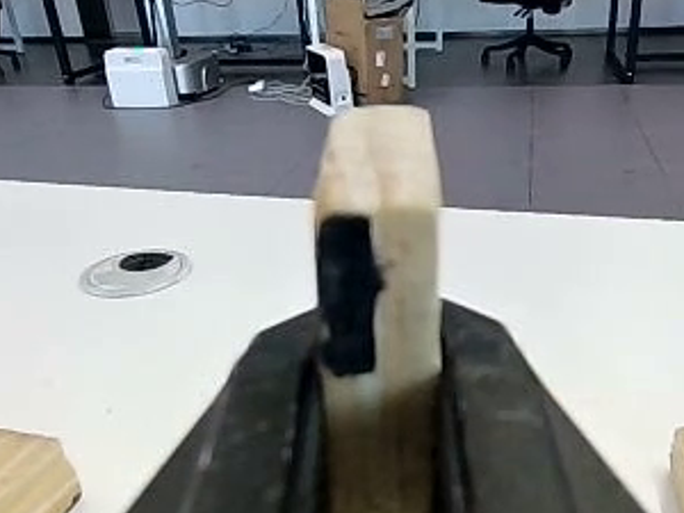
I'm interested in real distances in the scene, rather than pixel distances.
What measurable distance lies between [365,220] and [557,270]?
0.338 meters

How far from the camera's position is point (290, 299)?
377 mm

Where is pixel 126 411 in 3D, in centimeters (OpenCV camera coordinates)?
(-9.1, 6.6, 30.6)

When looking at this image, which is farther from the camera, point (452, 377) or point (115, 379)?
point (115, 379)

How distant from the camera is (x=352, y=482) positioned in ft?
0.253

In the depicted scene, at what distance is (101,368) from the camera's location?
336 millimetres

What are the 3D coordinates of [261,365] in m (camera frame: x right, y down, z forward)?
(-0.009, 0.012, 0.080)

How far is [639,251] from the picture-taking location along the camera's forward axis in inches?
15.30

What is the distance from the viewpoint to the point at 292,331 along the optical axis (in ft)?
0.277

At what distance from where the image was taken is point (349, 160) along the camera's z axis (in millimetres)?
76

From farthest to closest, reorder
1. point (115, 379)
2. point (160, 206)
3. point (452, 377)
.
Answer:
point (160, 206)
point (115, 379)
point (452, 377)

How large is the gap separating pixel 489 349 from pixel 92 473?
234 millimetres

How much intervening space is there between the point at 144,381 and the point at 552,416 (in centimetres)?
28.1

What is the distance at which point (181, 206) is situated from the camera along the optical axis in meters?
0.494

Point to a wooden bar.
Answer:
[379, 178]

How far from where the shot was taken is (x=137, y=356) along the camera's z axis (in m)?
0.343
